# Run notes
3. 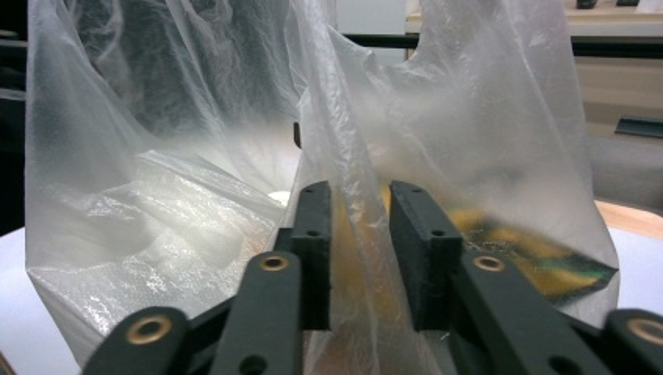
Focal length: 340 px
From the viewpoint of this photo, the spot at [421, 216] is 3.4in away.
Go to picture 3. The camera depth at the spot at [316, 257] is 3.0in.
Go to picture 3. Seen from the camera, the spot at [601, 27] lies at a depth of 41.4in.
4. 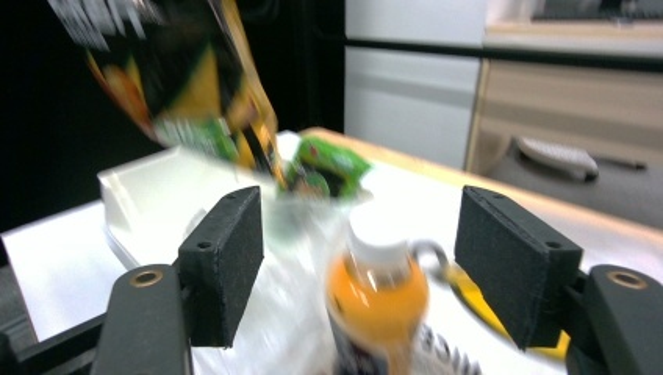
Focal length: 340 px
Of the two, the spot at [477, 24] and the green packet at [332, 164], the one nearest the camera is the green packet at [332, 164].
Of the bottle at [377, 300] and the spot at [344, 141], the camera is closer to the bottle at [377, 300].
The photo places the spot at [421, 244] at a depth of 8.7in.
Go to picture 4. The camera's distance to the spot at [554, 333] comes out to 2.9in.
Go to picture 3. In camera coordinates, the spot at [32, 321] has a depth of 14.5in.
